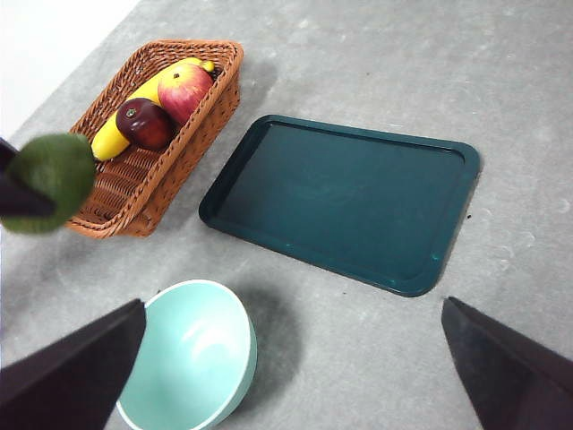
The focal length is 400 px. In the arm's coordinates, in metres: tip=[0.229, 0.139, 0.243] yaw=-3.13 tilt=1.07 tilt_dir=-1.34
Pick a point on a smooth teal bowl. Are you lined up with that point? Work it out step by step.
Smooth teal bowl: at (189, 355)
Spot straight below the gripper: below the picture
Gap right in the picture ≈ -0.180 m
Gap up in the picture ≈ 0.069 m
Picture right, in the arm's axes = (cos(yaw), sin(yaw)) = (cos(-3.13), sin(-3.13)) = (-1.000, -0.012)
Picture up, in the arm's axes = (-sin(yaw), cos(yaw)) = (0.012, -1.000)
Move = gap right × picture right + gap up × picture up = -0.180 × (-1.000, -0.012) + 0.069 × (0.012, -1.000) = (0.181, -0.067) m
Target = tip + move = (0.229, 0.139) + (0.181, -0.067) = (0.410, 0.072) m
Distance to move = √(0.181² + (-0.067)²) = 0.193 m
Lined up (within 0.02 m)? 0.193 ≥ 0.02, so no
